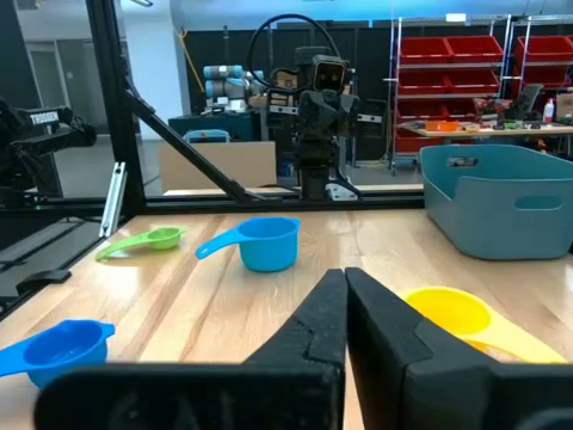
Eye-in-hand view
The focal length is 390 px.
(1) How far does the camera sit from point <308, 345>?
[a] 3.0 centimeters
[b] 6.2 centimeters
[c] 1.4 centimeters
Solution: b
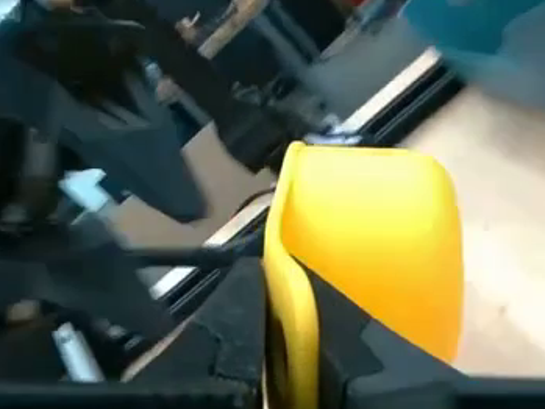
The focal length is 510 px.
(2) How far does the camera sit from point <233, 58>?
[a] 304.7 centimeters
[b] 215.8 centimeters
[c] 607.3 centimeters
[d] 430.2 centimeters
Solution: a
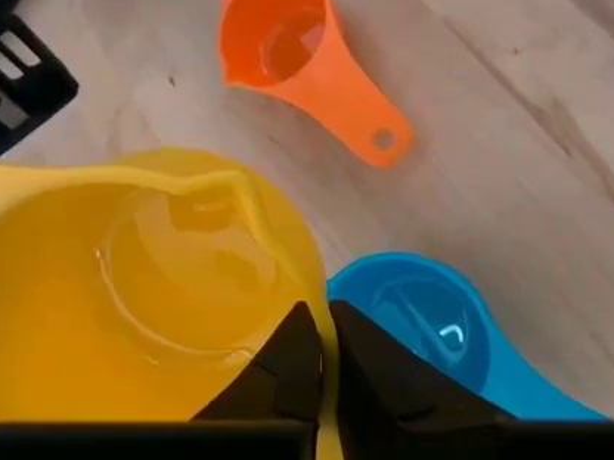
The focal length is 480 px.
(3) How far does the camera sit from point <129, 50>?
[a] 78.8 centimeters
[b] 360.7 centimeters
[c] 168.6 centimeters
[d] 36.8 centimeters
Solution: d
